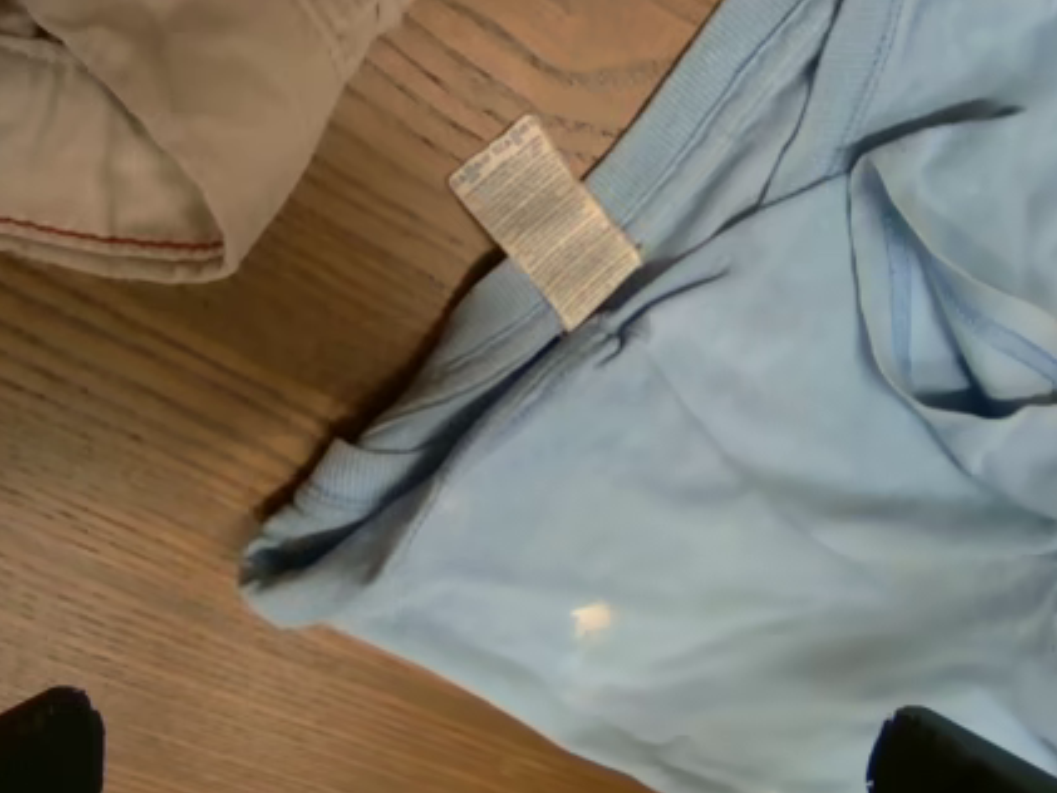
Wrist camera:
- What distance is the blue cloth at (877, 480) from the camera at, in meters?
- around 0.25m
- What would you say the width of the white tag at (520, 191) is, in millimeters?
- around 25mm
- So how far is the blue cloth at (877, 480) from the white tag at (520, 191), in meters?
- around 0.14m
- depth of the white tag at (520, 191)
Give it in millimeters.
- around 201mm
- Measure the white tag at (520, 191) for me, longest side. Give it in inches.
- around 2in
